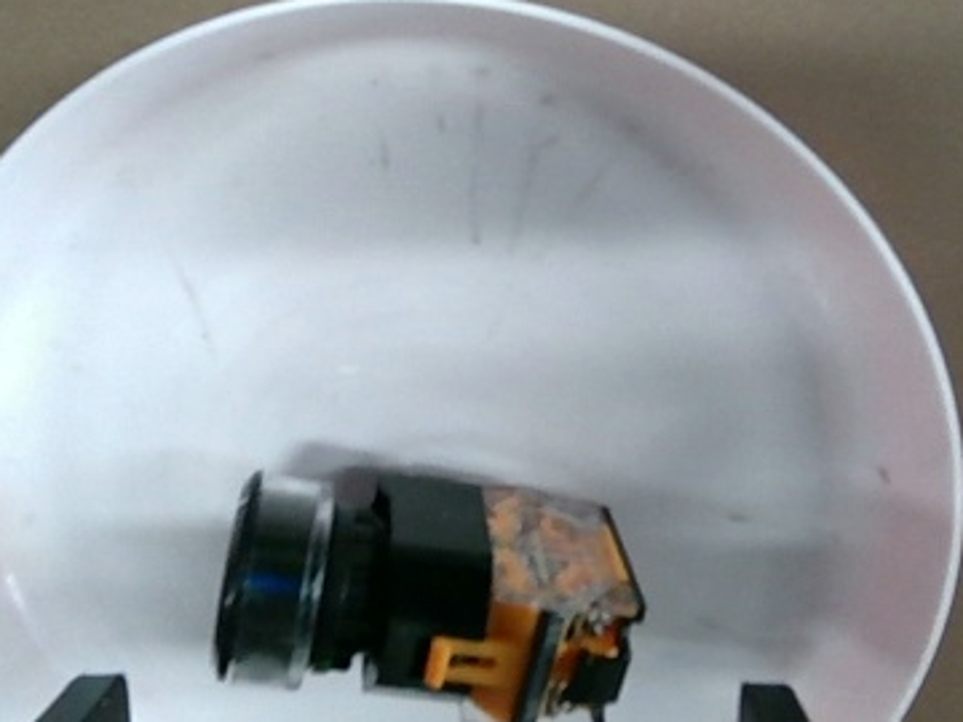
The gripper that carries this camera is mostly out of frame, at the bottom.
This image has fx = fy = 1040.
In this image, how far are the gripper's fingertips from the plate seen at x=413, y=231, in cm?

Approx. 7.9 centimetres

